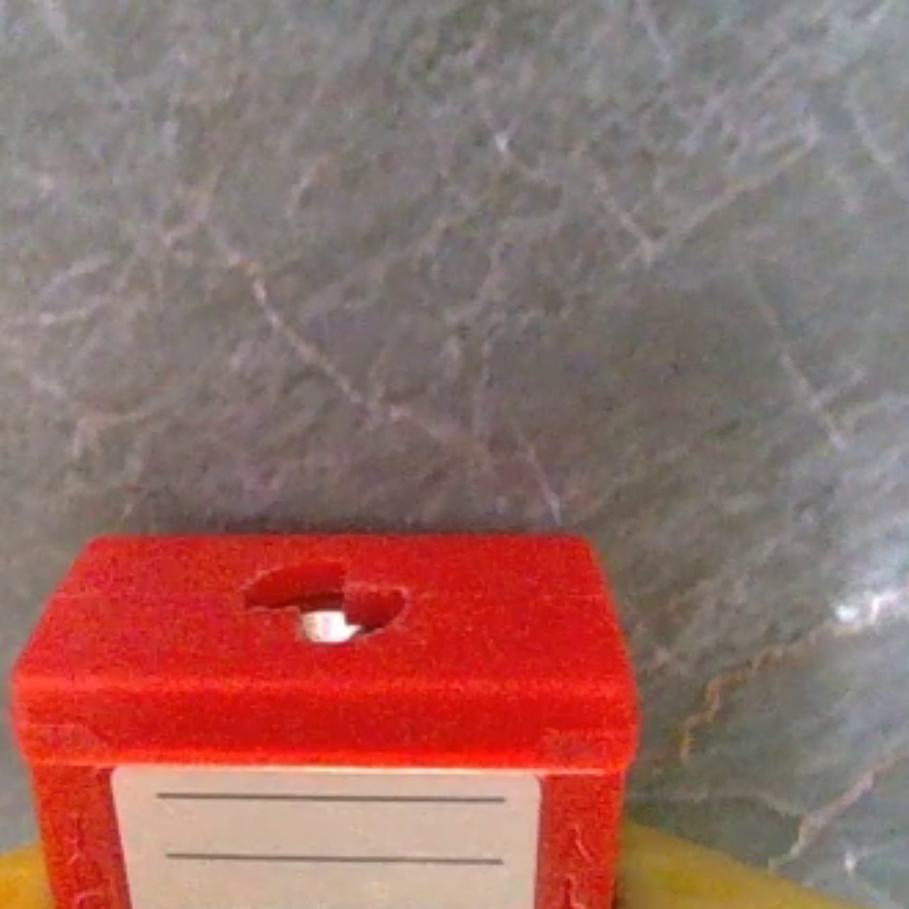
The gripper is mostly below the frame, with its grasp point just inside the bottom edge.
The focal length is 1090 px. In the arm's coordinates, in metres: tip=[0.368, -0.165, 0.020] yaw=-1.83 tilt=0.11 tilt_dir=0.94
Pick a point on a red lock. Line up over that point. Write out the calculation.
Red lock: pixel (329, 758)
Where the gripper would land: (350, 885)
Error right in the image ≈ 0.000 m
Error up in the image ≈ 0.026 m
Image right, in the arm's axes = (cos(yaw), sin(yaw)) = (cos(-1.83), sin(-1.83)) = (-0.256, -0.967)
Image up, in the arm's axes = (-sin(yaw), cos(yaw)) = (0.967, -0.256)
Move = error right * image right + error up * image up = 0.000 * (-0.256, -0.967) + 0.026 * (0.967, -0.256) = (0.025, -0.007) m
New position = tip + move = (0.368, -0.165) + (0.025, -0.007) = (0.393, -0.172) m
Distance to move = sqrt(0.025^2 + (-0.007)^2) = 0.026 m
Lined up before the move (within 0.02 m)? 0.026 >= 0.02, so no
